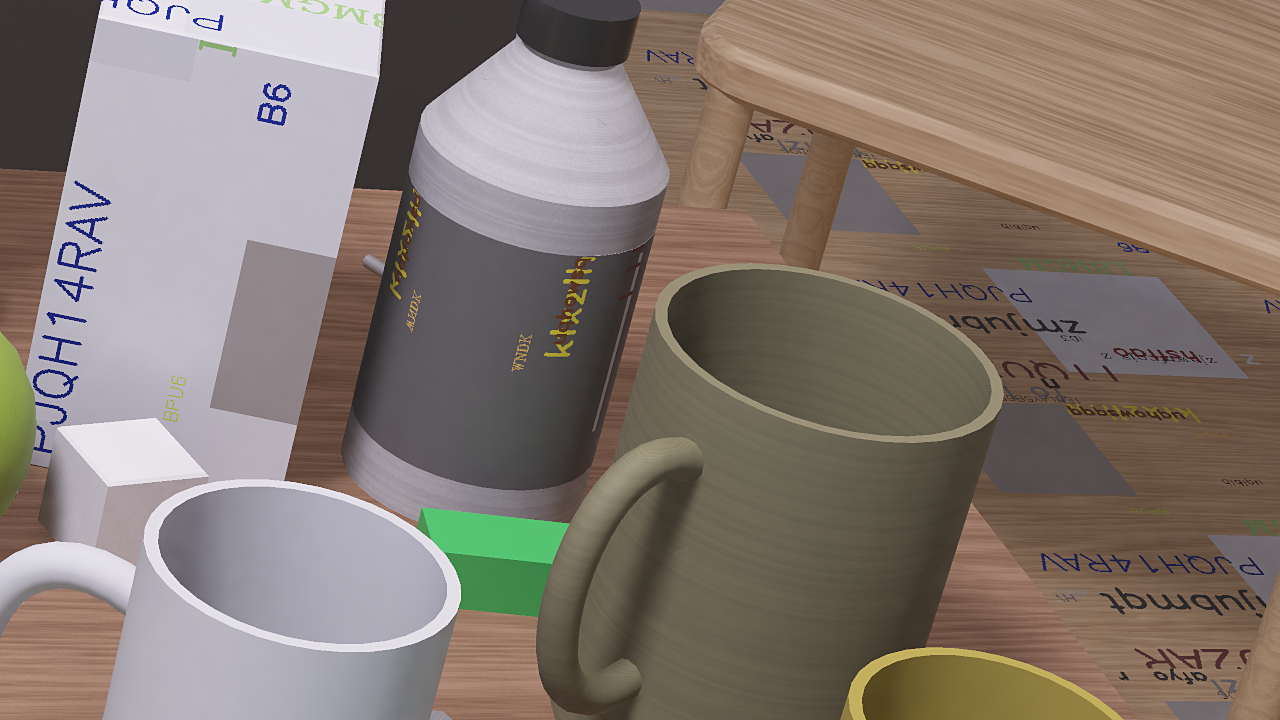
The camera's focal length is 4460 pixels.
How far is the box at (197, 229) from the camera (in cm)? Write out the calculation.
Real size ~ 7.0 cm
Endpoints: (60, 202), (335, 258)
Size in the image = sqrt((335 - 60)**2 + (258 - 202)**2) = 281 px
Depth = focal length * real size / size in the image = 4460 * 7.0 / 281 = 111.1 cm
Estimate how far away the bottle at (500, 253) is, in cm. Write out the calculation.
Real size ~ 6.6 cm
Endpoints: (394, 227), (639, 288)
Size in the image = sqrt((639 - 394)**2 + (288 - 227)**2) = 252 px
Depth = focal length * real size / size in the image = 4460 * 6.6 / 252 = 116.8 cm
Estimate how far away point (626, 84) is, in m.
1.147
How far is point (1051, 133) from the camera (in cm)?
242.4
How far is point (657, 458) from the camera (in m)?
1.033
